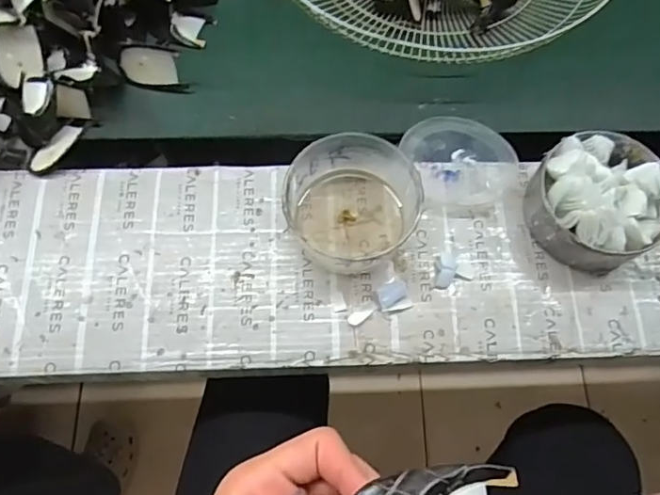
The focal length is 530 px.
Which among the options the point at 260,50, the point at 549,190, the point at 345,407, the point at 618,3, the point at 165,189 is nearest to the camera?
the point at 549,190

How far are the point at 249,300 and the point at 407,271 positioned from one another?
14.7 centimetres

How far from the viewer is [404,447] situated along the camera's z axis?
124.3 centimetres

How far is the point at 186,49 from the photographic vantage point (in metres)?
0.591

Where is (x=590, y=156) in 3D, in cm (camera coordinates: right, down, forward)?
(23.3, -8.1, 47.0)

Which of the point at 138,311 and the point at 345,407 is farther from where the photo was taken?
the point at 345,407

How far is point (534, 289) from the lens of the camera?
0.488m

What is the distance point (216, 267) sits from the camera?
489mm

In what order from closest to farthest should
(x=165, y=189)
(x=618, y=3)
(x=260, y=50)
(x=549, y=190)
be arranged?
1. (x=549, y=190)
2. (x=165, y=189)
3. (x=260, y=50)
4. (x=618, y=3)

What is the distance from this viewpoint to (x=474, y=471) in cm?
22.6

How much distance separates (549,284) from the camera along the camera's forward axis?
1.606 feet

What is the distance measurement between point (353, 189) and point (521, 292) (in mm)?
184

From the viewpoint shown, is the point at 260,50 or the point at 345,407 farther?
the point at 345,407

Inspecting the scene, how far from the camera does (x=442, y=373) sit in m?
1.307

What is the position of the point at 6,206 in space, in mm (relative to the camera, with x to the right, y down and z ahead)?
(-308, -39, 510)

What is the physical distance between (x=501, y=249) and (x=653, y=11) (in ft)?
1.391

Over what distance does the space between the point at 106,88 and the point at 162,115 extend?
6.7 centimetres

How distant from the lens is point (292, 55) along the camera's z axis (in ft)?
1.920

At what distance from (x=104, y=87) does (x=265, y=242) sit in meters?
0.251

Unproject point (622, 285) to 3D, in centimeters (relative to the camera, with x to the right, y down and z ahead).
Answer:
(27.4, 3.6, 49.2)

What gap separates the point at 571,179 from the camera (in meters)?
0.443

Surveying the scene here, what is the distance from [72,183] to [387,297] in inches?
12.71
